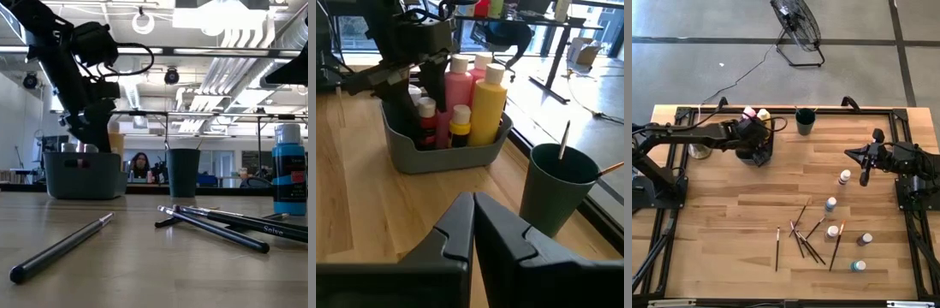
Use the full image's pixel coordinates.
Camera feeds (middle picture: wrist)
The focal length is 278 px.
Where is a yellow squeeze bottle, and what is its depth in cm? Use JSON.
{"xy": [488, 104], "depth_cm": 41.8}
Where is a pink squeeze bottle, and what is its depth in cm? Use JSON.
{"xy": [459, 97], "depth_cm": 43.2}
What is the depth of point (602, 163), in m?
2.100
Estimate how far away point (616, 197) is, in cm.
177.6
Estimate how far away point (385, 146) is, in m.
0.494
